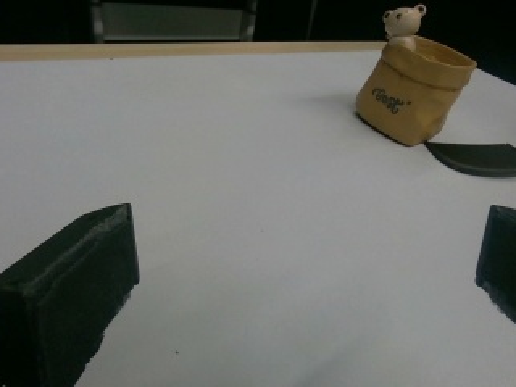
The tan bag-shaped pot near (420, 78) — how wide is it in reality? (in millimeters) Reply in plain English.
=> The tan bag-shaped pot near (420, 78) is roughly 71 mm across.
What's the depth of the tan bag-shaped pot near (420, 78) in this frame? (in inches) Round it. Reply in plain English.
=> The tan bag-shaped pot near (420, 78) has a depth from the camera of 11 in.
